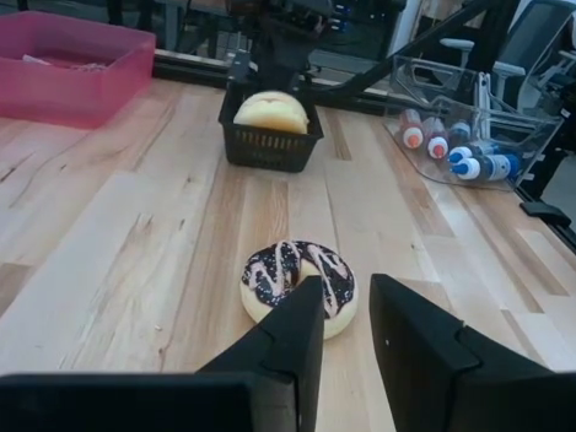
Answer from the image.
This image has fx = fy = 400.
**Can you see whether the point at (12, 160) or the point at (66, 274) is farther from the camera?**
The point at (12, 160).

**For this image, is the camera closer to the point at (68, 291) or not, when compared with the point at (71, 84)? (Y/N)**
Y.

**Say which is more distant from the camera: the point at (568, 367) or the point at (415, 230).**
The point at (415, 230).

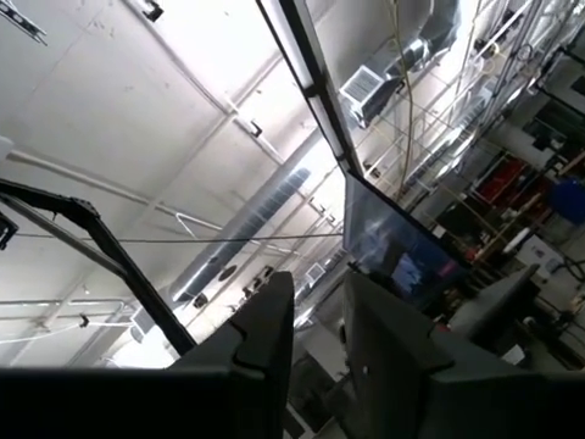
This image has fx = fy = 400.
**Can you see whether the point at (484, 128) or the point at (46, 342) is farther from the camera?**
The point at (484, 128).

**For this image, is the camera closer to the point at (98, 146) or not, when compared with the point at (93, 56)? (Y/N)**
N.

**Say which is more distant from the camera: the point at (123, 29) or the point at (273, 209).**
The point at (273, 209).

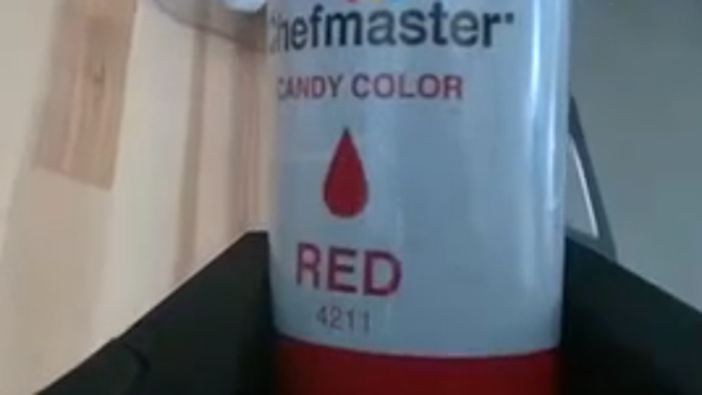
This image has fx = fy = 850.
**Can you see whether the point at (525, 312) or the point at (203, 132) is farther from the camera?**
The point at (203, 132).

**For this image, is the camera closer to the point at (134, 9) or not, when compared with the point at (396, 370)? (Y/N)**
N.

**Say which is more distant from the camera: the point at (370, 176) or the point at (1, 286).**
The point at (1, 286).

